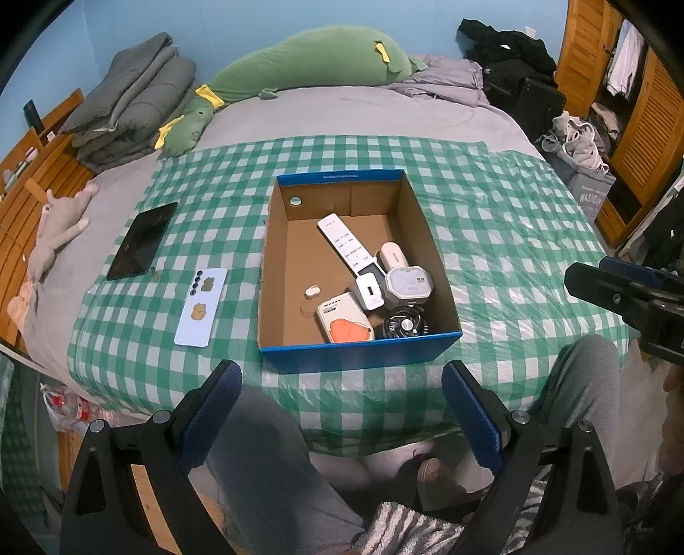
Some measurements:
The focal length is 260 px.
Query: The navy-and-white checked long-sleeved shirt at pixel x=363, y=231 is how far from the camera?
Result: not in this picture
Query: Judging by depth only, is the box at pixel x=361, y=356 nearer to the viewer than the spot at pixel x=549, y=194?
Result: yes
